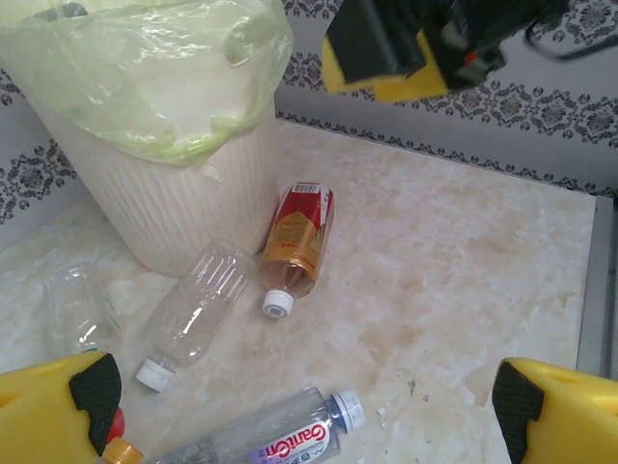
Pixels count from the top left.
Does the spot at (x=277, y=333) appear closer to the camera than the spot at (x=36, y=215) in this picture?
yes

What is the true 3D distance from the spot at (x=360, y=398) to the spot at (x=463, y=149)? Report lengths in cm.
50.0

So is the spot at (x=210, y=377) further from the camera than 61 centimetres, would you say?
no

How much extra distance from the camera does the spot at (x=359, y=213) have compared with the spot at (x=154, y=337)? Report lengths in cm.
16.8

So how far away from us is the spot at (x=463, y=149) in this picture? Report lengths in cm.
67.5

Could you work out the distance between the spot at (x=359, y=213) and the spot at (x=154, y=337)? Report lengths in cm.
31.4

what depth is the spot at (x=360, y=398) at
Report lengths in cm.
35.7

